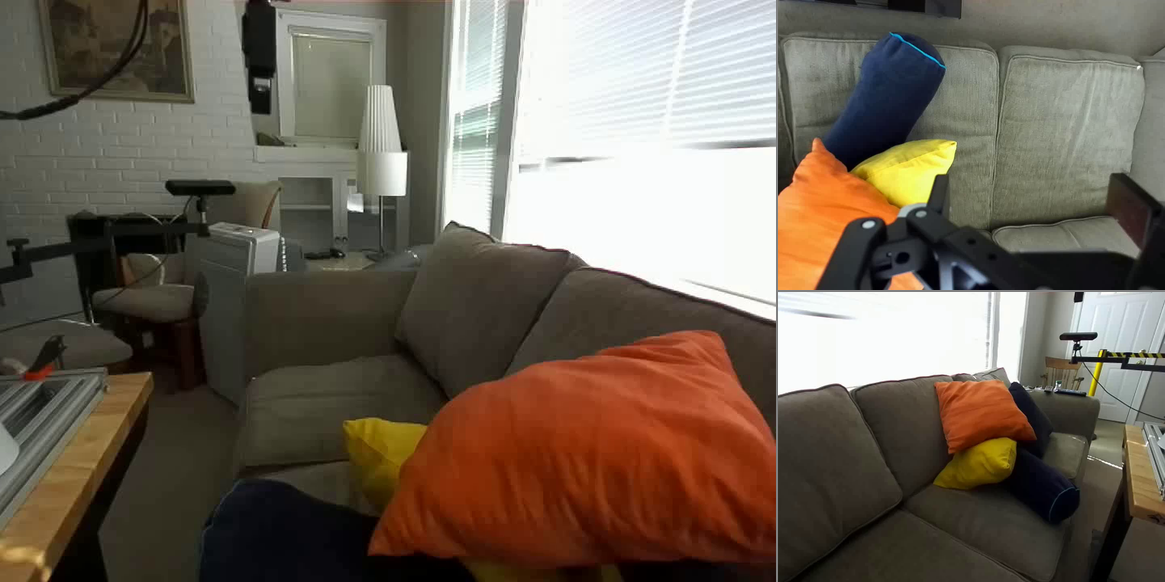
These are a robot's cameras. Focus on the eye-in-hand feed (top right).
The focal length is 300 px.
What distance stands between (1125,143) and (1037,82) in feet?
1.483

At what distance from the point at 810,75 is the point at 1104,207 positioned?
1067 millimetres

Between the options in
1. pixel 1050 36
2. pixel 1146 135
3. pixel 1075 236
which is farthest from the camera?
pixel 1050 36

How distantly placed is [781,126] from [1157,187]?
3.950 feet

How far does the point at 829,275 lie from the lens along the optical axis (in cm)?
8.4

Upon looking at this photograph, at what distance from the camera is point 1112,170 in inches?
43.29

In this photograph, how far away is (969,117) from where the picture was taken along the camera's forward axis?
0.879 m

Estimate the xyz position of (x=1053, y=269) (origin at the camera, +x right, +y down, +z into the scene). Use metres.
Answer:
(0.024, 0.037, 0.088)

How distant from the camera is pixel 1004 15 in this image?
1.071m

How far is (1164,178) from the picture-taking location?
1.031 meters

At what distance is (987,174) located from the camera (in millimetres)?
959

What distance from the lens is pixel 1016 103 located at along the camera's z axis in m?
0.909

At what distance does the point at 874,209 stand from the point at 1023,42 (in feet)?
2.801

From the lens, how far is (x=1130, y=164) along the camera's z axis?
1.128 metres

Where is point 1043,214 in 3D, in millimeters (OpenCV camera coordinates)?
(255, 246, 1044)

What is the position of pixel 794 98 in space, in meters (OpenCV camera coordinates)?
(-0.444, -0.116, 0.749)

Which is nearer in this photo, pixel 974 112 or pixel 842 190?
pixel 842 190

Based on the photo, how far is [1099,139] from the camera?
1.039 meters

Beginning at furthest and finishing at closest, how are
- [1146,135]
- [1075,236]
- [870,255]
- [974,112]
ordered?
[1146,135] → [1075,236] → [974,112] → [870,255]

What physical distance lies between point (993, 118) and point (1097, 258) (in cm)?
82.3

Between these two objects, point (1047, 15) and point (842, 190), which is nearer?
point (842, 190)

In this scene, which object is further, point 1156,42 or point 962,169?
point 1156,42

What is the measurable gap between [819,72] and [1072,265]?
0.804 m
